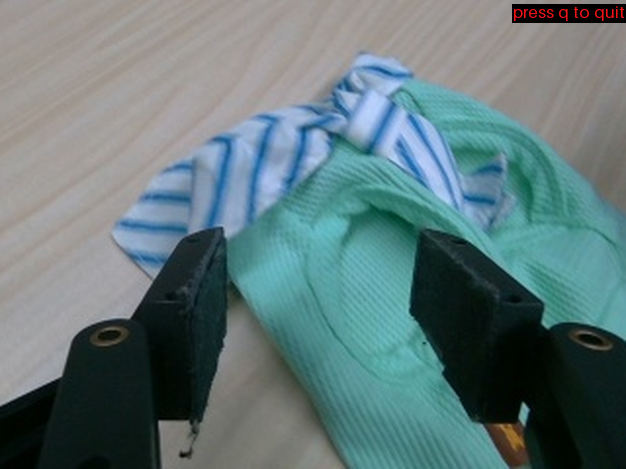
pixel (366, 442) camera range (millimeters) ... 141
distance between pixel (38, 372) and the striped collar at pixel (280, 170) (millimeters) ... 109
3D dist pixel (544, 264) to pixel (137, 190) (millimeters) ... 166
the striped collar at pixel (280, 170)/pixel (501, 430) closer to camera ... pixel (501, 430)
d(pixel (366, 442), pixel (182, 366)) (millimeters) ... 93
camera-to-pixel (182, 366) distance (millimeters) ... 71
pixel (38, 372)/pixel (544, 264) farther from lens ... pixel (544, 264)
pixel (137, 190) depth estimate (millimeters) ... 175
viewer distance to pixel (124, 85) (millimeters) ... 200
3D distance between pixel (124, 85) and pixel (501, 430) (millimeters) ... 210
